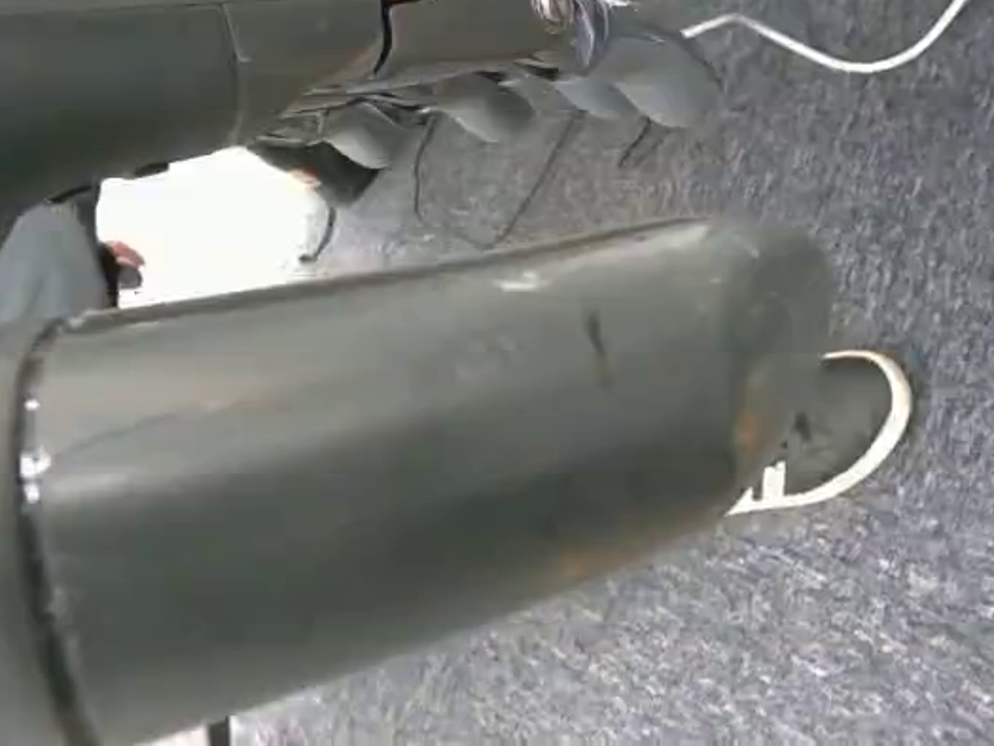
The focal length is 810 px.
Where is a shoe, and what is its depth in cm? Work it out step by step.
Position in the image: (841, 438)
Endpoints: (795, 507), (887, 359)
Size in the image = sqrt((887 - 795)^2 + (507 - 359)^2) = 174 px
Real size: about 12.4 cm
Depth = focal length * real size / size in the image = 810 * 12.4 / 174 = 57.7 cm
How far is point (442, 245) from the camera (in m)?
1.043
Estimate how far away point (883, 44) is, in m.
0.665
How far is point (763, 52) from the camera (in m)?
0.757
